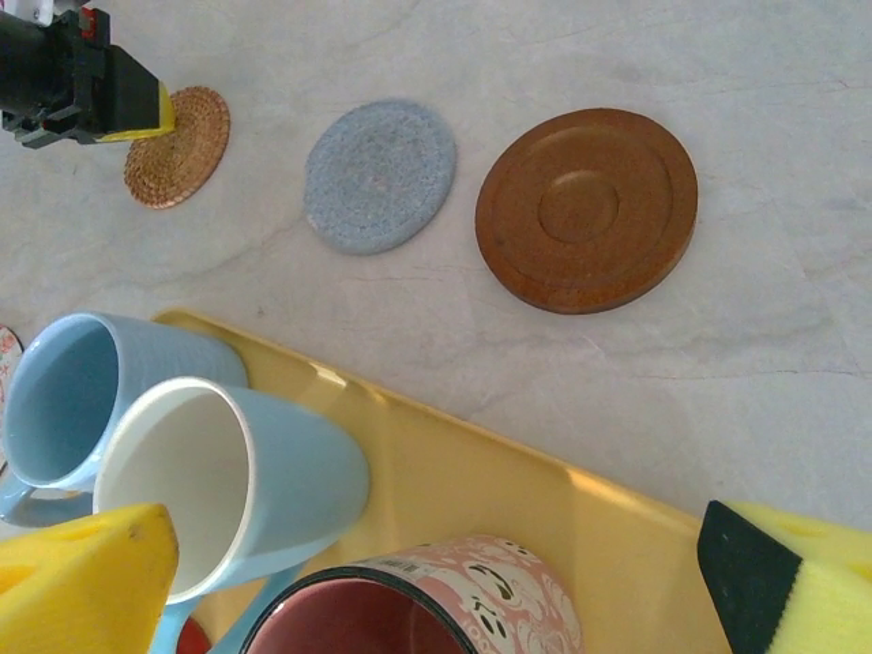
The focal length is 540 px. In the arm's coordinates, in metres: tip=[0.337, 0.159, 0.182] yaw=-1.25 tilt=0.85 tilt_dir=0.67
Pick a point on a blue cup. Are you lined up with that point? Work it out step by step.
Blue cup: pixel (89, 364)
Going straight down, the gripper lands at: (571, 518)
Offset right in the image ≈ -0.263 m
Offset up in the image ≈ 0.085 m
Image right, in the arm's axes = (cos(yaw), sin(yaw)) = (cos(-1.25), sin(-1.25)) = (0.315, -0.949)
Image up, in the arm's axes = (-sin(yaw), cos(yaw)) = (0.949, 0.315)
Move = offset right × image right + offset up × image up = -0.263 × (0.315, -0.949) + 0.085 × (0.949, 0.315) = (-0.002, 0.276) m
Goal = tip + move = (0.337, 0.159) + (-0.002, 0.276) = (0.335, 0.435) m
Distance to move = √((-0.002)² + 0.276²) = 0.276 m
Lined up (within 0.02 m)? 0.276 ≥ 0.02, so no
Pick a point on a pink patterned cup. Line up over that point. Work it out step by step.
Pink patterned cup: pixel (473, 593)
Going straight down, the gripper lands at: (571, 518)
Offset right in the image ≈ -0.017 m
Offset up in the image ≈ -0.020 m
Image right, in the arm's axes = (cos(yaw), sin(yaw)) = (cos(-1.25), sin(-1.25)) = (0.315, -0.949)
Image up, in the arm's axes = (-sin(yaw), cos(yaw)) = (0.949, 0.315)
Move = offset right × image right + offset up × image up = -0.017 × (0.315, -0.949) + (-0.020) × (0.949, 0.315) = (-0.024, 0.010) m
Goal = tip + move = (0.337, 0.159) + (-0.024, 0.010) = (0.313, 0.169) m
Distance to move = √((-0.024)² + 0.010²) = 0.026 m
Lined up to begin with (within 0.02 m)? 0.026 ≥ 0.02, so no
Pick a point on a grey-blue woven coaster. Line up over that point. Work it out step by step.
Grey-blue woven coaster: pixel (379, 169)
Going straight down, the gripper lands at: (571, 518)
Offset right in the image ≈ -0.097 m
Offset up in the image ≈ 0.204 m
Image right, in the arm's axes = (cos(yaw), sin(yaw)) = (cos(-1.25), sin(-1.25)) = (0.315, -0.949)
Image up, in the arm's axes = (-sin(yaw), cos(yaw)) = (0.949, 0.315)
Move = offset right × image right + offset up × image up = -0.097 × (0.315, -0.949) + 0.204 × (0.949, 0.315) = (0.163, 0.156) m
Goal = tip + move = (0.337, 0.159) + (0.163, 0.156) = (0.500, 0.315) m
Distance to move = √(0.163² + 0.156²) = 0.226 m
Lined up to begin with (within 0.02 m)? 0.226 ≥ 0.02, so no
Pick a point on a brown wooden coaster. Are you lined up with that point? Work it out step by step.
Brown wooden coaster: pixel (586, 211)
Going straight down, the gripper lands at: (571, 518)
Offset right in the image ≈ 0.022 m
Offset up in the image ≈ 0.145 m
Image right, in the arm's axes = (cos(yaw), sin(yaw)) = (cos(-1.25), sin(-1.25)) = (0.315, -0.949)
Image up, in the arm's axes = (-sin(yaw), cos(yaw)) = (0.949, 0.315)
Move = offset right × image right + offset up × image up = 0.022 × (0.315, -0.949) + 0.145 × (0.949, 0.315) = (0.145, 0.025) m
Goal = tip + move = (0.337, 0.159) + (0.145, 0.025) = (0.482, 0.184) m
Distance to move = √(0.145² + 0.025²) = 0.147 m
Lined up (within 0.02 m)? 0.147 ≥ 0.02, so no
